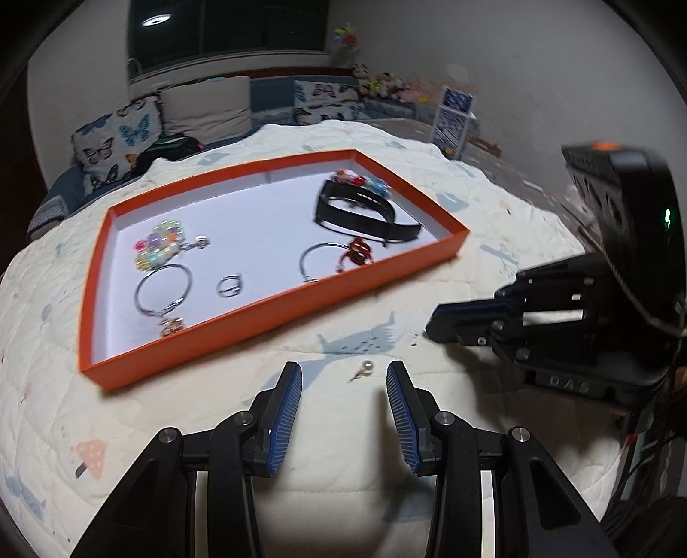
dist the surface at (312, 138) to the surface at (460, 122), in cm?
It's about 25.9 cm.
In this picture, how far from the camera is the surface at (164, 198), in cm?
21.1 cm or so.
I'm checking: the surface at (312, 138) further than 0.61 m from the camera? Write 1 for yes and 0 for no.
0
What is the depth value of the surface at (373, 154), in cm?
I'd say 35.0 cm.
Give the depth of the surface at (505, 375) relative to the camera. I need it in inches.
The depth is 5.8 in.
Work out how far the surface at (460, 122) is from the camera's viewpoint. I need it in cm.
It's roughly 35.0 cm from the lens.
